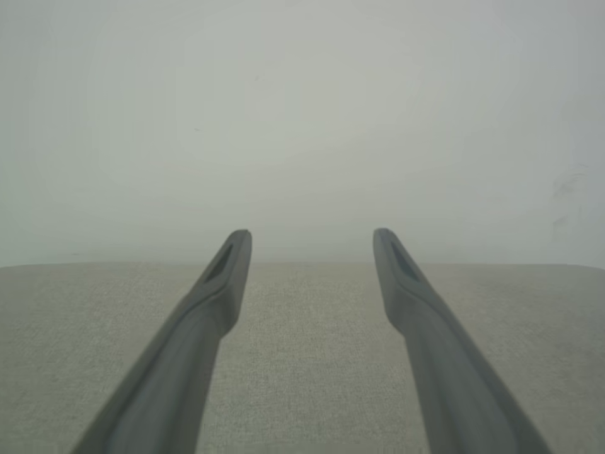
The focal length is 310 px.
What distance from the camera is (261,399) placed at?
10.03 inches

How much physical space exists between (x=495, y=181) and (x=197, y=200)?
63.7cm

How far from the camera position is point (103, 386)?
0.847 feet

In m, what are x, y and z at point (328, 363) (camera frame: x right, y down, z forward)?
(0.025, 0.127, 0.290)

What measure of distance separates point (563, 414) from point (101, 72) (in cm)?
73.8

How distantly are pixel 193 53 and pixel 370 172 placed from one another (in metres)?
0.38

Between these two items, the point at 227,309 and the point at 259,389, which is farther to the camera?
the point at 259,389

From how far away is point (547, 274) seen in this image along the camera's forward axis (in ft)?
1.60

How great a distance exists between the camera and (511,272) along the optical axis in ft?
1.60

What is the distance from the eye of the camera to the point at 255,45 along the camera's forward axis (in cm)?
51.1

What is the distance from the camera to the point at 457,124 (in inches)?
23.57

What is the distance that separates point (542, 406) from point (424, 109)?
0.51 meters

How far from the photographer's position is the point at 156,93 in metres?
0.53

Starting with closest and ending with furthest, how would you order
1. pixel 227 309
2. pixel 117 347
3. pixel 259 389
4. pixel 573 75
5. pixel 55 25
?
pixel 227 309 → pixel 259 389 → pixel 117 347 → pixel 55 25 → pixel 573 75

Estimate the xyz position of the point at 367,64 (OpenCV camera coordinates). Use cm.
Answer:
(11.6, -29.3, 53.8)

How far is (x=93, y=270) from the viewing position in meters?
0.43

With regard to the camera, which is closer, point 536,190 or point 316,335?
point 316,335

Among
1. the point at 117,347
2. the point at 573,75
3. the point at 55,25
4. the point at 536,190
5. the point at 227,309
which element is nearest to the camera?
the point at 227,309

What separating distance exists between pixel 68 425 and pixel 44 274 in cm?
26.3

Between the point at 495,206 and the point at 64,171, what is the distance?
881 millimetres

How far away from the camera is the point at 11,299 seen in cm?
36.0

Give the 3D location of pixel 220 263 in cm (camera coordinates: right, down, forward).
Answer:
(-2.4, 1.1, 9.2)

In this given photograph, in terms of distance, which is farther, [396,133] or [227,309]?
[396,133]
